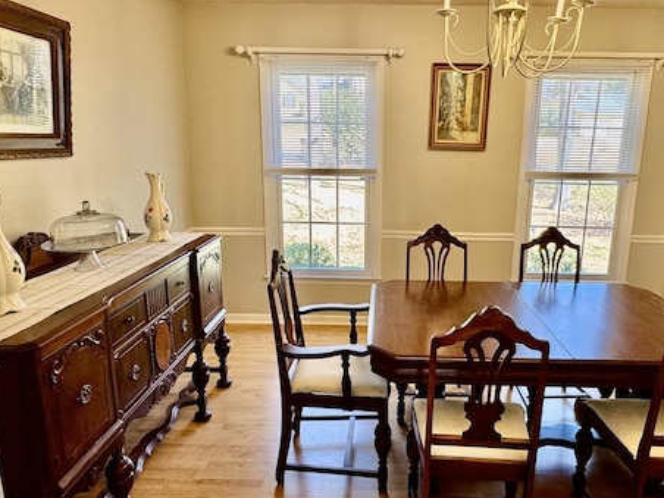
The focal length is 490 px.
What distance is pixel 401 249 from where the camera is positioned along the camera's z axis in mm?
3969

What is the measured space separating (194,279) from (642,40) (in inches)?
140

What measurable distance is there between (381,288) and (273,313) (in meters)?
0.82

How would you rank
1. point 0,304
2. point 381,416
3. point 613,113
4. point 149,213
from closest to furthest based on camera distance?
point 0,304, point 381,416, point 149,213, point 613,113

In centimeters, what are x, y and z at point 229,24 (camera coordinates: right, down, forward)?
(-75, -168, 377)

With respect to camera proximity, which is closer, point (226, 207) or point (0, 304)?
point (0, 304)

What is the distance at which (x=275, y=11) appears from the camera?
12.1 ft

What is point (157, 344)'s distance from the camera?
2.17m

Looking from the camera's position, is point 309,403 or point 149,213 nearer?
point 309,403

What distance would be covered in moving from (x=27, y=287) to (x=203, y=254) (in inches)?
35.6

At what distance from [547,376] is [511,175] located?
7.87ft

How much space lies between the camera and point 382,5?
142 inches

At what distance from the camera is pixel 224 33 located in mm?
3783

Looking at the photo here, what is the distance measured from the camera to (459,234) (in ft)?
12.7

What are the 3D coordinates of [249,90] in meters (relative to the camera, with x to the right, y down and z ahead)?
(-0.62, -1.22, 3.85)

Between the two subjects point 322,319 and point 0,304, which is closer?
point 0,304

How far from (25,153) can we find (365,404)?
1786 mm

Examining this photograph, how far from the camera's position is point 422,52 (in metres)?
3.63

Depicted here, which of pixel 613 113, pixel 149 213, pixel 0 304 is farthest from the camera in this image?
pixel 613 113

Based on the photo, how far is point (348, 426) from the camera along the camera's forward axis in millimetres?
2647

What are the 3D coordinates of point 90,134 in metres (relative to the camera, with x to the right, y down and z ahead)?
(-1.25, -0.60, 2.71)

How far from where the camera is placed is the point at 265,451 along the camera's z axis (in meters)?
2.48

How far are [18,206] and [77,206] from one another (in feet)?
1.35
